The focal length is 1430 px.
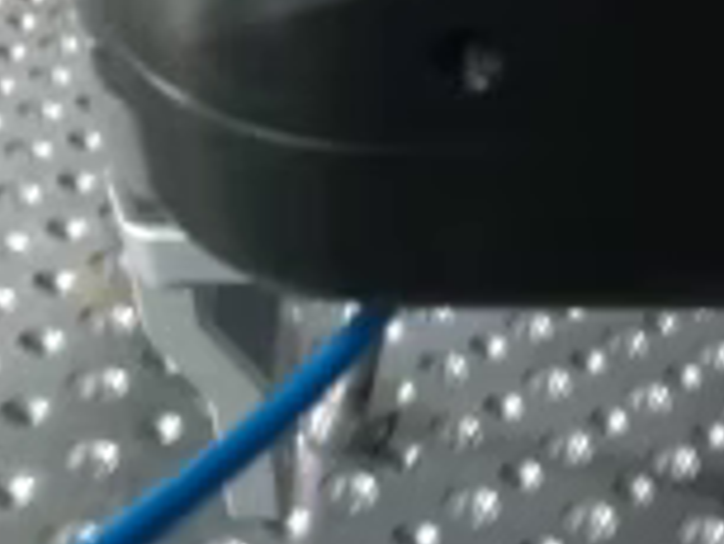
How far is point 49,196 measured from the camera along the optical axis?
285mm

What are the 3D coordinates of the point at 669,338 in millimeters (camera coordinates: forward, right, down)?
(288, 62, 13)

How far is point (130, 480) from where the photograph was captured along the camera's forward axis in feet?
0.700

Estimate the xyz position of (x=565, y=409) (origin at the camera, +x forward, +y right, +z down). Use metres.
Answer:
(0.256, 0.037, 0.025)

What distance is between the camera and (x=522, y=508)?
8.93 inches

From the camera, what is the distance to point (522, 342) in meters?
0.275

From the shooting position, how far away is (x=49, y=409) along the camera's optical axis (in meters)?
0.224

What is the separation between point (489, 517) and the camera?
0.732 feet

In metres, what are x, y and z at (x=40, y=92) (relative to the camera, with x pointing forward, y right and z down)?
(0.328, -0.071, -0.039)

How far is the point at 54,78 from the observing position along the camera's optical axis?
0.339 m

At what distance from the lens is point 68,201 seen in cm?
28.6

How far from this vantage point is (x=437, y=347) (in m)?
0.265
